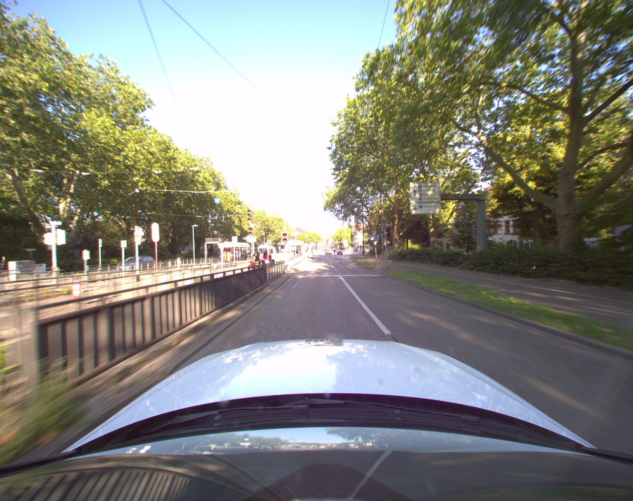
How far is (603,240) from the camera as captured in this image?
940 centimetres

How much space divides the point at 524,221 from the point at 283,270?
26.3 meters

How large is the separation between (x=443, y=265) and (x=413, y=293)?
37.1 ft

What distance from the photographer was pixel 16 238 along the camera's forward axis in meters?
21.8

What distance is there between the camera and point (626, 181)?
820 centimetres

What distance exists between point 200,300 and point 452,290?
8069 millimetres

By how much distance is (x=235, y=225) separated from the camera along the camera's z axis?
183 ft

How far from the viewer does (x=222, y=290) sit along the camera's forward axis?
6.12m

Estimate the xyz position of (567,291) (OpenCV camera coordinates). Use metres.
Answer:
(7.61, 1.30, 7.31)

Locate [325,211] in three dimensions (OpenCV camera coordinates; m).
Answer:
(0.72, -6.00, 38.23)

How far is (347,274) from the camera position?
16.3 m

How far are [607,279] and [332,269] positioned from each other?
1490 cm

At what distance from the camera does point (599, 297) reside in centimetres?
644

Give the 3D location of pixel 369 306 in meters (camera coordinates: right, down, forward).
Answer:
(1.39, 1.61, 6.78)

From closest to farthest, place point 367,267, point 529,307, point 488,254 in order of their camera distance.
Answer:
point 529,307 → point 488,254 → point 367,267

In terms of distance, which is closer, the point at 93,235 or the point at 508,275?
the point at 508,275

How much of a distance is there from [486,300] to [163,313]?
7.79 m

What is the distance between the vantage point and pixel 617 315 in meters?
4.86

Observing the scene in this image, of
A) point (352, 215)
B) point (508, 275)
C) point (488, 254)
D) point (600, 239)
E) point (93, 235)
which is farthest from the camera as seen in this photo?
point (352, 215)

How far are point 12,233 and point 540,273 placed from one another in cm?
3924

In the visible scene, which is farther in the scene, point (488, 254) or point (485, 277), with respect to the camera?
point (488, 254)

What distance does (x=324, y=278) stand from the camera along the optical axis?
13876mm

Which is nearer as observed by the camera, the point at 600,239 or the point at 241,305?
the point at 241,305
